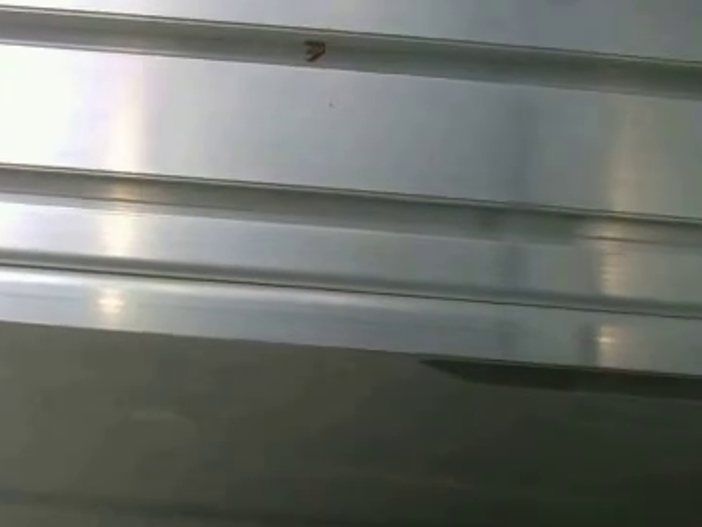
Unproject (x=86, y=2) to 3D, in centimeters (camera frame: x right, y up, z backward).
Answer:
(-6.9, 6.8, -19.9)

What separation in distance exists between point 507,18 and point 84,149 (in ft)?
0.38

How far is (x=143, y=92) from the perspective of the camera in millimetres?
200

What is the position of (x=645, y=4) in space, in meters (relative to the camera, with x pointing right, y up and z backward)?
(0.077, 0.067, -0.206)

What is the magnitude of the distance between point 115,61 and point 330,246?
0.244 ft

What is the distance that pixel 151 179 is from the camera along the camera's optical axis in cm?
20.1

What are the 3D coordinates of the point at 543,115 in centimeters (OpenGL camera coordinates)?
(5.0, 3.9, -20.4)

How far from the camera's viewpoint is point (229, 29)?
20.3 cm

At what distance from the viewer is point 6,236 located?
201 mm

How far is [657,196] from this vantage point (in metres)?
0.20

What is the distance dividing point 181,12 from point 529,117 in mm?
95

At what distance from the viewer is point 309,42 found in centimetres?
20.4

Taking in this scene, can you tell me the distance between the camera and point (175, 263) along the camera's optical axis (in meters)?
0.20

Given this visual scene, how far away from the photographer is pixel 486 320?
206mm

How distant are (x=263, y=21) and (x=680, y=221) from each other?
0.406 feet

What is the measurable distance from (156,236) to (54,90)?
0.05 m

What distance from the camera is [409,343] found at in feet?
0.68

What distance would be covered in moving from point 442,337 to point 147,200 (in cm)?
8.8
